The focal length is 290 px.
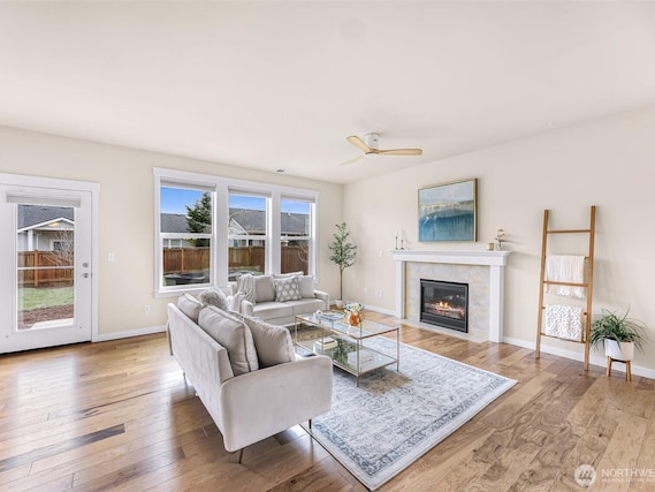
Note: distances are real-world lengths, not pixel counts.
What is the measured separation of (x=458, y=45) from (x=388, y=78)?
554 mm

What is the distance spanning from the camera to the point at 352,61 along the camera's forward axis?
2210 mm

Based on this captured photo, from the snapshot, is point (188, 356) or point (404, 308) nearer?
point (188, 356)

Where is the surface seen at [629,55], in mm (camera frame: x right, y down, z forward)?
(2172, -1375, 2254)

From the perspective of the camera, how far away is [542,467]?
1.82m

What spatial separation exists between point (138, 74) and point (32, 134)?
232cm

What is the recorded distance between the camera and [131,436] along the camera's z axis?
196 cm

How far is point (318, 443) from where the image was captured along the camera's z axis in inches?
77.5

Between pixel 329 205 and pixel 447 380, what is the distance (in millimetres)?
4233

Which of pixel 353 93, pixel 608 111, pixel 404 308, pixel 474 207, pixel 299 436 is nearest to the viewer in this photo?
pixel 299 436

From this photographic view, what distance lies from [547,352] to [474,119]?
291cm

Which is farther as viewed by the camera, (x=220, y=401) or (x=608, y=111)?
(x=608, y=111)

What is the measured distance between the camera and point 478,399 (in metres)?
2.57

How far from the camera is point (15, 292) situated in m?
3.31

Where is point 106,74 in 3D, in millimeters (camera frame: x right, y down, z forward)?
(-1773, -1373, 2262)

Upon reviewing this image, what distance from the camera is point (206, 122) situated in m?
3.21

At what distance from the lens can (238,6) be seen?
1.68 metres

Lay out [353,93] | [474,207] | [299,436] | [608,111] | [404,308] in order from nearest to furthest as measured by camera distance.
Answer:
[299,436], [353,93], [608,111], [474,207], [404,308]

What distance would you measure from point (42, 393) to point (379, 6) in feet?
13.0

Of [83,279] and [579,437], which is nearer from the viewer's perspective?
[579,437]

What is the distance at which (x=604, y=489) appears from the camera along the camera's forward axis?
66.1 inches

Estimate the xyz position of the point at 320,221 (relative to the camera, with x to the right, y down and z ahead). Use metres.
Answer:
(-0.16, -0.51, 6.18)

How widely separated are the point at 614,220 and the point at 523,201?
2.93 ft
